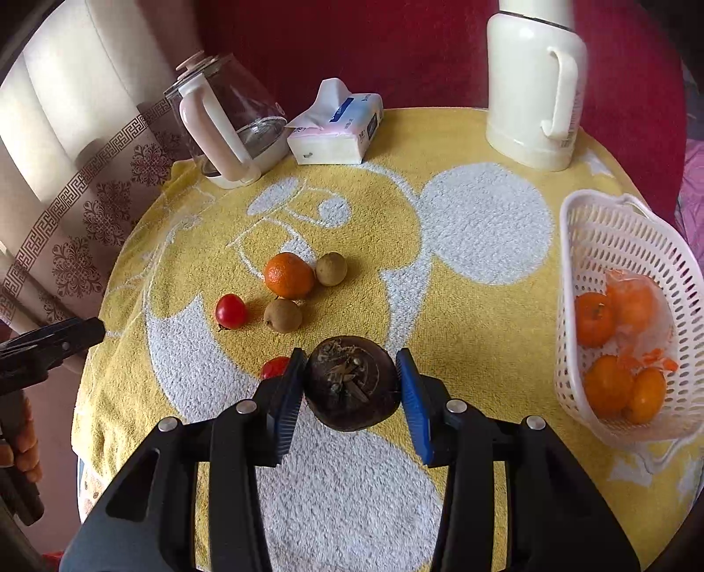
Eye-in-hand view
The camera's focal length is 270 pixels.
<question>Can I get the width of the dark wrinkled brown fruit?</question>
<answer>3.9 cm</answer>
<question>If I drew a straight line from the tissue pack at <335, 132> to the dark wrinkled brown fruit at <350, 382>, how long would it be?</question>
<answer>27.3 cm</answer>
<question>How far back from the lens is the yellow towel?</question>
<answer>21.8 cm</answer>
